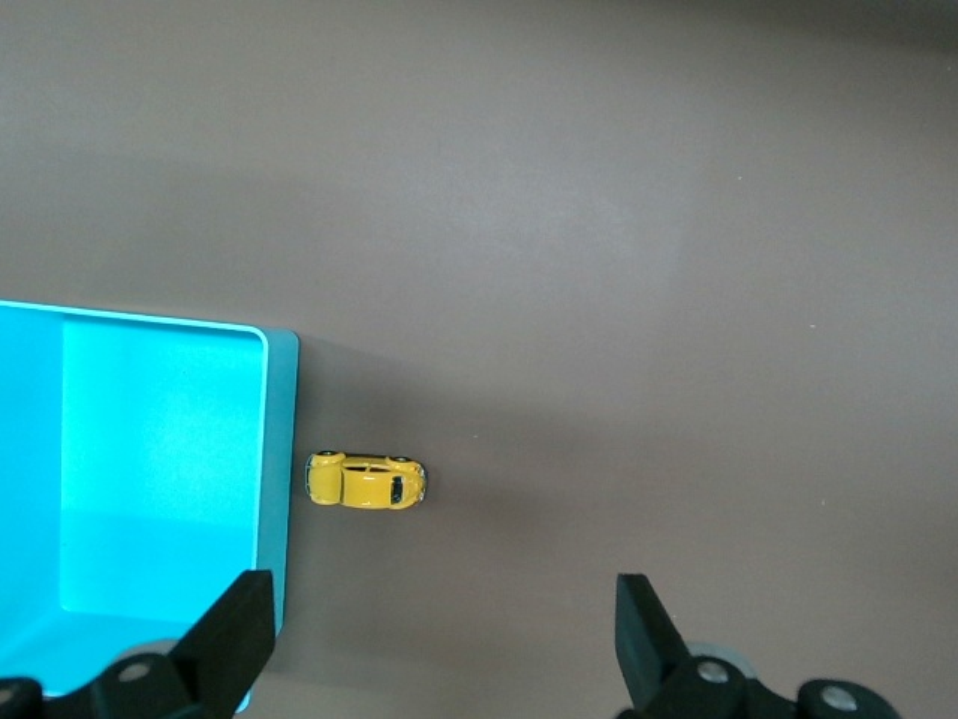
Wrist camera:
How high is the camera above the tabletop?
54.1 centimeters
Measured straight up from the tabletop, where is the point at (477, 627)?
0.0 centimeters
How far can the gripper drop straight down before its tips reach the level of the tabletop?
38.6 centimeters
